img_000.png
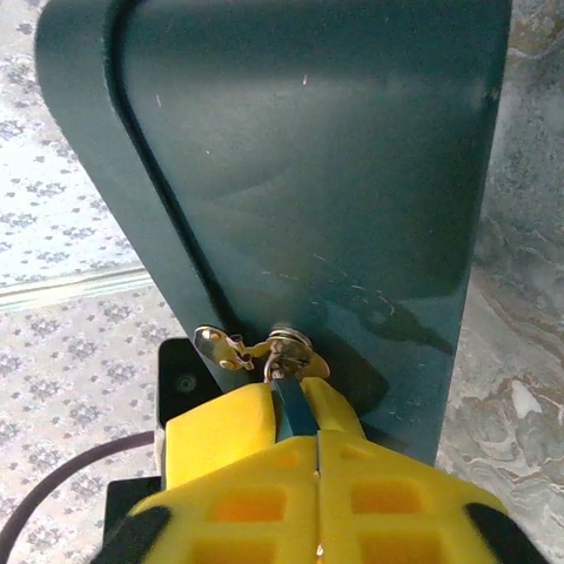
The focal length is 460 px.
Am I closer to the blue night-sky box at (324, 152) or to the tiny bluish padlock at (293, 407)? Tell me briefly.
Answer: I'd say the tiny bluish padlock.
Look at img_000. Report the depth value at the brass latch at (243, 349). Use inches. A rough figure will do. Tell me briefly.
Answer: The camera is 5 inches from the brass latch at (243, 349).
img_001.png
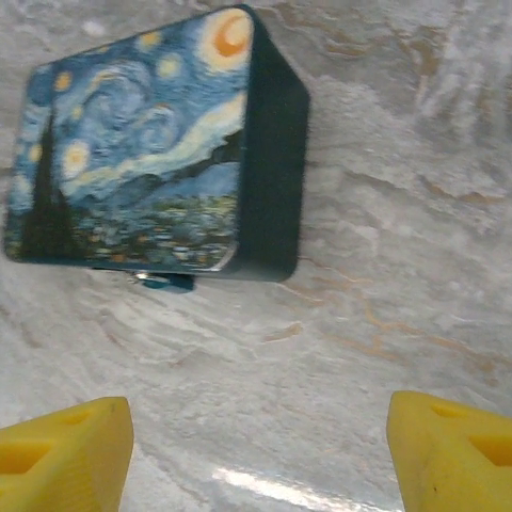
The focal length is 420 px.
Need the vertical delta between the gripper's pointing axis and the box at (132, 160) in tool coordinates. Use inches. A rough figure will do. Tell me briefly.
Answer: Nudge it 1 inch up.
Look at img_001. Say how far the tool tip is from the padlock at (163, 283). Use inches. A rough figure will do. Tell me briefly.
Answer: Estimated at 7 inches.
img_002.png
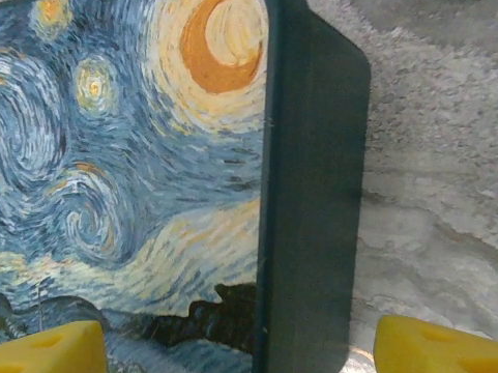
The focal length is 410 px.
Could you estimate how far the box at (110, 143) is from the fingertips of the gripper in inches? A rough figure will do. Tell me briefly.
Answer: 2 inches in a straight line.
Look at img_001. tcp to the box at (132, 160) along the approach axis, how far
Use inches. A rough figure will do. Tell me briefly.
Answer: The box at (132, 160) is 6 inches ahead.
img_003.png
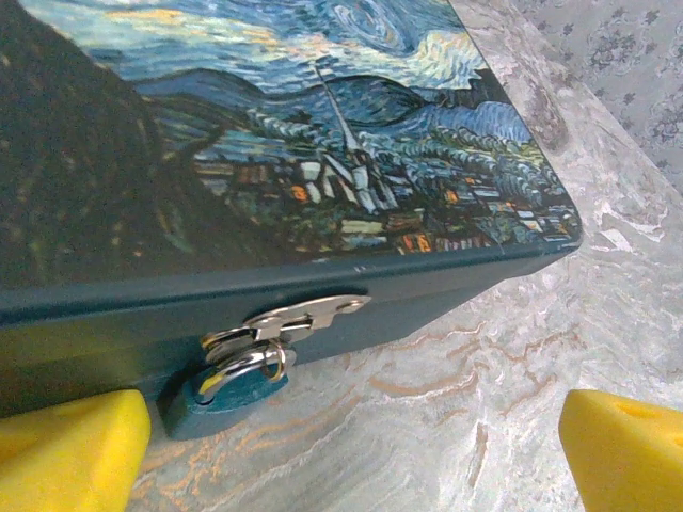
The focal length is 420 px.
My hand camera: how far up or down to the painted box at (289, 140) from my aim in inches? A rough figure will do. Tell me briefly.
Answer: Around 2 inches up, I think.
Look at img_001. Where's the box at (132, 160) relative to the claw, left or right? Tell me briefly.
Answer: I'd say left.
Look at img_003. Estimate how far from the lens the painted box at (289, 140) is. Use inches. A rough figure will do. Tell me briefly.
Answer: Roughly 3 inches from the viewpoint.
